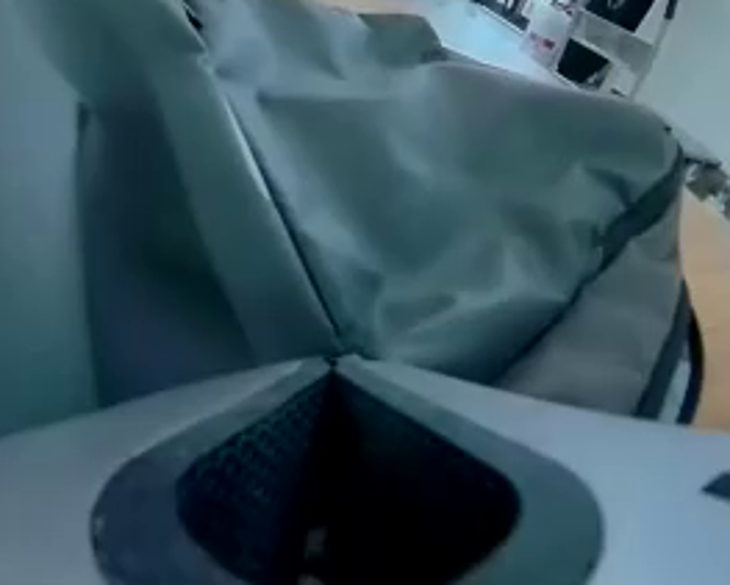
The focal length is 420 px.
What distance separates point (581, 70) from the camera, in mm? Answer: ~1949 mm
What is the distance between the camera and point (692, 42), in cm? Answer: ~197.8 cm
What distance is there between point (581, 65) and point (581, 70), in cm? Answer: ~3.5 cm
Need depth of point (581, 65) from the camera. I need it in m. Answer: ~1.921 m
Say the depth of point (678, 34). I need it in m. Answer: ~2.035 m
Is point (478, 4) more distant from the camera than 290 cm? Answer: Yes
